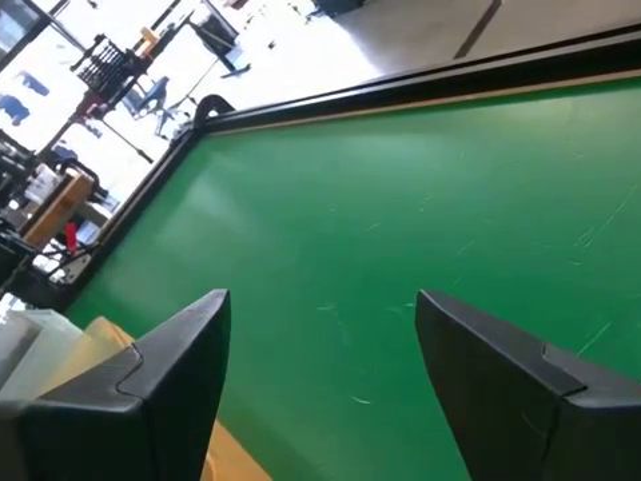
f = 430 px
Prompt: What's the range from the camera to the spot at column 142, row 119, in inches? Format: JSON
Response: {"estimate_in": 134.3}

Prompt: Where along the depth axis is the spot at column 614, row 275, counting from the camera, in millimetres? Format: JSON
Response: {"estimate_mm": 185}

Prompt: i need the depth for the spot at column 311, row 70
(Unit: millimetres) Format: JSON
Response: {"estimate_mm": 3080}

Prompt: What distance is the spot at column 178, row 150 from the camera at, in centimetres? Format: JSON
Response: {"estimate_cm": 73.0}

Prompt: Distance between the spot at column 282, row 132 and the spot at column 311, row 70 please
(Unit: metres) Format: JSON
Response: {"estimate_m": 2.778}

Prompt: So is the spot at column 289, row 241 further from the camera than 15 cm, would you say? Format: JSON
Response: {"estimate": true}

